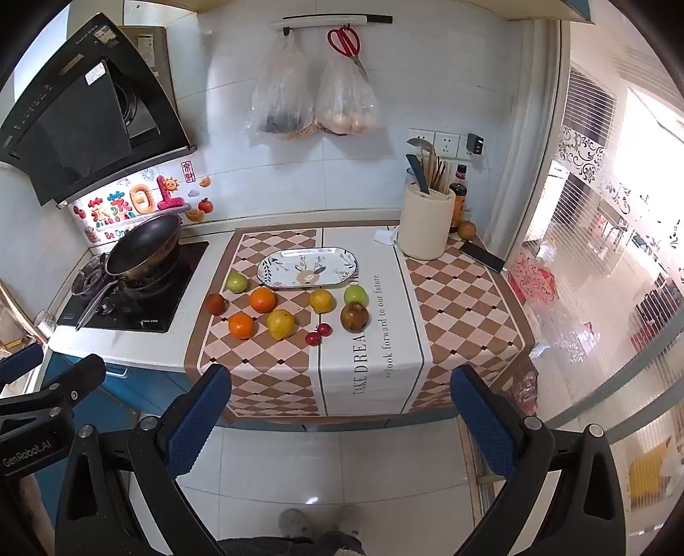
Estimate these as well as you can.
Q1. Cropping away the half of the image with the phone, which half would be kept, left or right?
A1. left

Q2. After swapping the phone with the brown fruit at 355,315, is the phone on the left or right side of the brown fruit at 355,315, as seen by the camera?
A2. left

